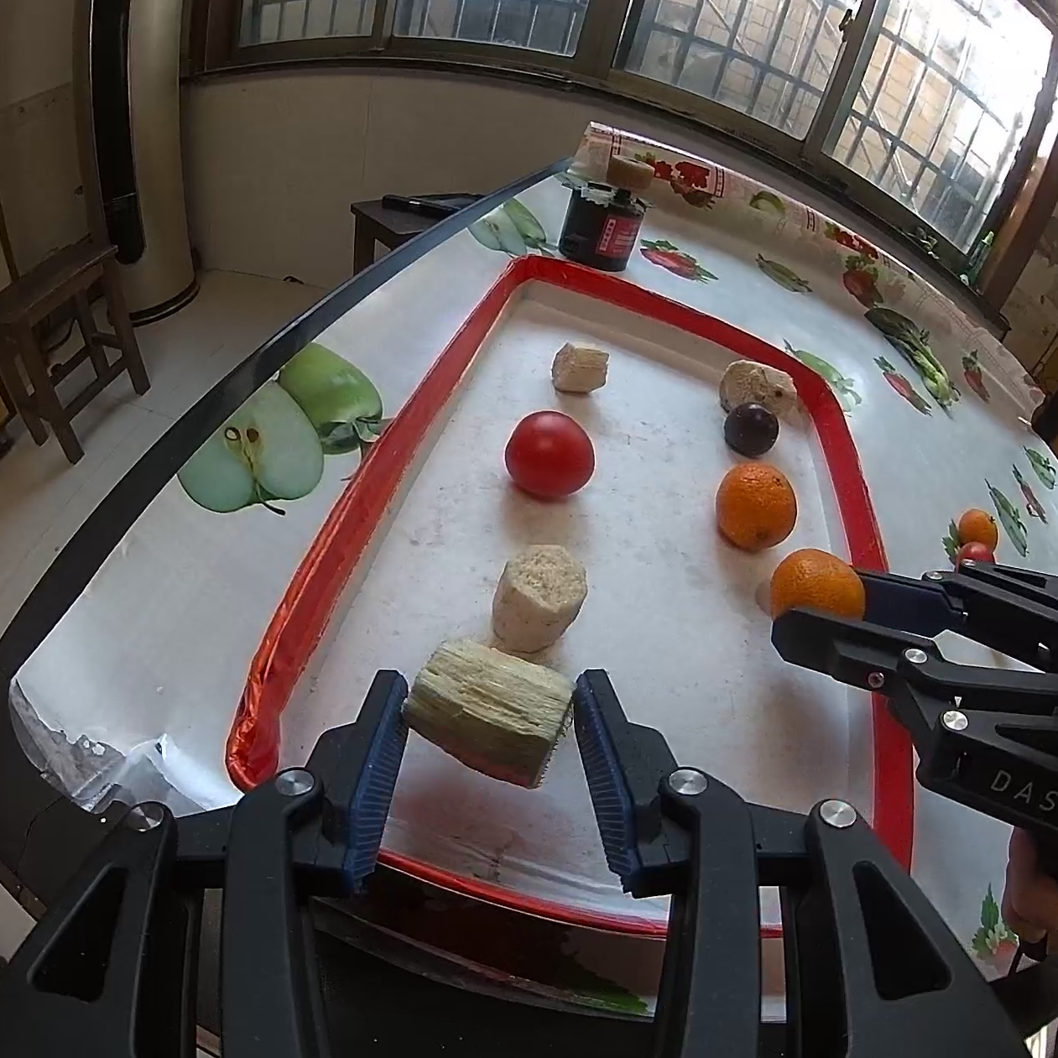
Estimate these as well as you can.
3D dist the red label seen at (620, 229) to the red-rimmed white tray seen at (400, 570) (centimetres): 31
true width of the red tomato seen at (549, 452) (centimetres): 3
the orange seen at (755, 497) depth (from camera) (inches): 7
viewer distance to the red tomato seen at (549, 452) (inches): 7
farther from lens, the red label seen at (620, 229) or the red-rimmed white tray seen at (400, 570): red label
